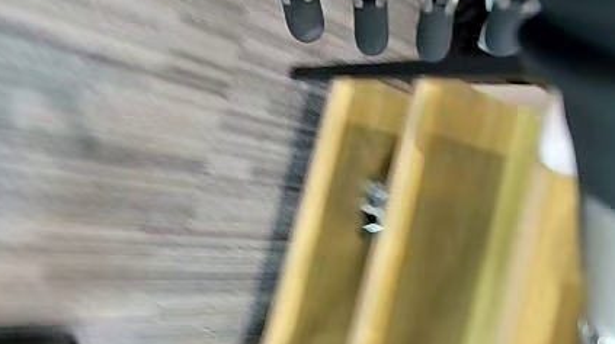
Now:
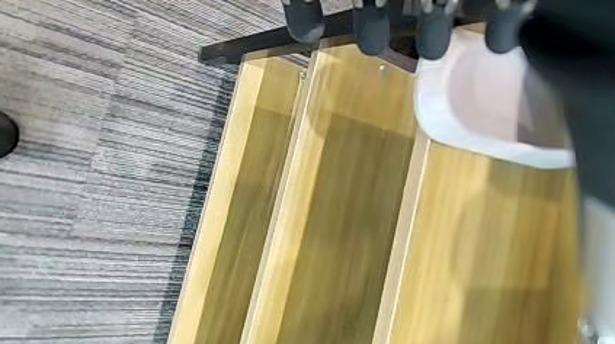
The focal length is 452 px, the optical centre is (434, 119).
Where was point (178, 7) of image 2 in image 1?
[274, 32]
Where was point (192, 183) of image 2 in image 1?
[283, 184]
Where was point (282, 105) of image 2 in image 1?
[368, 119]
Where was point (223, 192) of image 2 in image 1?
[317, 194]
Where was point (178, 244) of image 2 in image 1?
[271, 238]
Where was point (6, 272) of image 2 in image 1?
[136, 260]
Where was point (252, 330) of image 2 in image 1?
[367, 311]
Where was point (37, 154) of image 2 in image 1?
[163, 161]
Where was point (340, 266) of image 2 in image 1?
[431, 259]
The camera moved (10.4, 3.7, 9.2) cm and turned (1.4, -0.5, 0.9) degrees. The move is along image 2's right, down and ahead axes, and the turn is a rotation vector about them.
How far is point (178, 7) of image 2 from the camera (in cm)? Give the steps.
Same point in image 1: (274, 32)
Lens distortion: small
With the camera's turn undone = (274, 32) rotated by (-1.4, 0.5, -0.9) degrees = (278, 46)
Disparity in x = 278 - 178 = 100 px
Pixels from centre = 278 - 434 = -156 px
Depth = (focal length * move right - pixels from centre * move ahead) / disparity = (452 * 10.4 - (-156) * 9.2) / 100 = (4700.8 - (-1435.2)) / 100 = 6136 / 100 = 61.4 cm
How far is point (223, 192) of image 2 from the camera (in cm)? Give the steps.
Same point in image 1: (317, 194)
Lens distortion: small
With the camera's turn undone = (317, 194) rotated by (-1.4, 0.5, -0.9) degrees = (322, 207)
Disparity in x = 322 - 223 = 99 px
Pixels from centre = 322 - 434 = -112 px
Depth = (focal length * move right - pixels from centre * move ahead) / disparity = (452 * 10.4 - (-112) * 9.2) / 99 = (4700.8 - (-1030.4)) / 99 = 5731.2 / 99 = 57.9 cm
